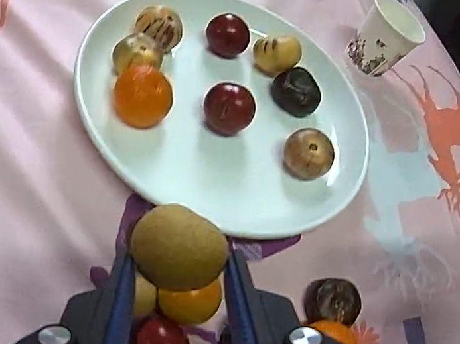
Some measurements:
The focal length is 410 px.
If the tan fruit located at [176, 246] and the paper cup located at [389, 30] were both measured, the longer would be the paper cup.
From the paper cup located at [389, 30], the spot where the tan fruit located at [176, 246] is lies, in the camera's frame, 22.2 cm to the left, 15.8 cm down and 26.0 cm back.
